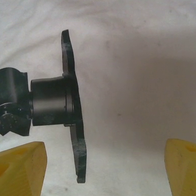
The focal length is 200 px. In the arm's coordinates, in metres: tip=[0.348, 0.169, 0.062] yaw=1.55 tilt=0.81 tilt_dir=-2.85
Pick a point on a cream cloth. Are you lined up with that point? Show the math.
Cream cloth: pixel (151, 19)
Spot straight below the gripper: (127, 146)
Error right in the image ~ 0.025 m
Error up in the image ~ 0.093 m
Image right, in the arm's axes = (cos(yaw), sin(yaw)) = (cos(1.55), sin(1.55)) = (0.021, 1.000)
Image up, in the arm's axes = (-sin(yaw), cos(yaw)) = (-1.000, 0.021)
Move = error right * image right + error up * image up = 0.025 * (0.021, 1.000) + 0.093 * (-1.000, 0.021) = (-0.092, 0.027) m
Target = tip + move = (0.348, 0.169) + (-0.092, 0.027) = (0.256, 0.196) m
Length of the move = sqrt((-0.092)**2 + 0.027**2) = 0.096 m
Lined up (within 0.02 m)? 0.096 >= 0.02, so no
